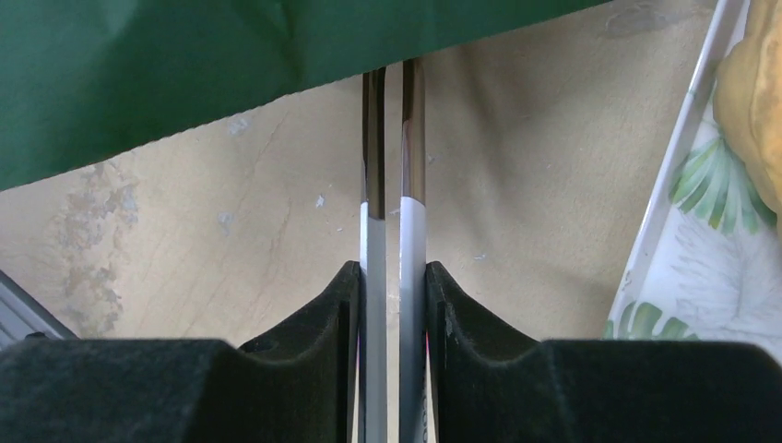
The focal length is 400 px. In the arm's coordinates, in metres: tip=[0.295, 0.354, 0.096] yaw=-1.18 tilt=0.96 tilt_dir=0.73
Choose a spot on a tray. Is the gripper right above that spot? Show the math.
Tray: pixel (699, 293)
Going straight down, the gripper lands at: (394, 269)
Offset right in the image ≈ 0.112 m
Offset up in the image ≈ -0.014 m
Image right, in the arm's axes = (cos(yaw), sin(yaw)) = (cos(-1.18), sin(-1.18)) = (0.381, -0.925)
Image up, in the arm's axes = (-sin(yaw), cos(yaw)) = (0.925, 0.381)
Move = offset right × image right + offset up × image up = 0.112 × (0.381, -0.925) + (-0.014) × (0.925, 0.381) = (0.030, -0.109) m
Goal = tip + move = (0.295, 0.354) + (0.030, -0.109) = (0.325, 0.245) m
Length of the move = √(0.030² + (-0.109)²) = 0.113 m
Lined up (within 0.02 m)? 0.113 ≥ 0.02, so no
